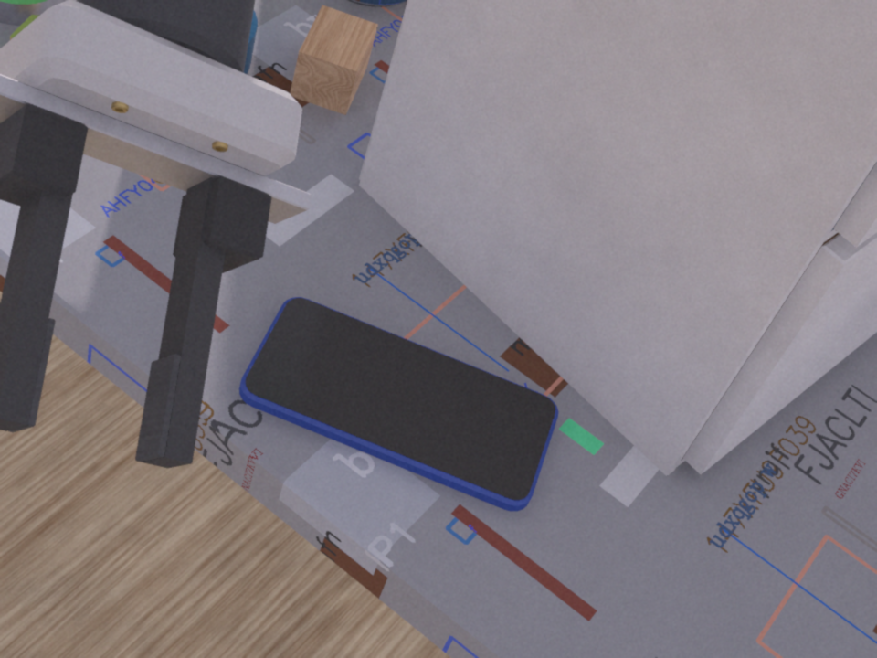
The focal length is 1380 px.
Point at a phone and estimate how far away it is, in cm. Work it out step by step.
Pixel: (401, 403)
Opposite edges: (260, 344), (543, 460)
Apparent span = √((543 − 260)² + (460 − 344)²) = 306 px
True span ≈ 14.6 cm
Distance from the camera = focal length × true span ÷ apparent span = 1380 × 14.6 ÷ 306 = 65.8 cm
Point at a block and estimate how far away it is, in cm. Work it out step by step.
Pixel: (332, 59)
Opposite edges: (317, 104), (348, 13)
Apparent span = √((348 − 317)² + (104 − 13)²) = 96 px
True span ≈ 5.7 cm
Distance from the camera = focal length × true span ÷ apparent span = 1380 × 5.7 ÷ 96 = 81.9 cm
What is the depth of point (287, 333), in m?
0.667
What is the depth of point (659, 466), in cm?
67.9
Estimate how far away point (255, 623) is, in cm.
130.8
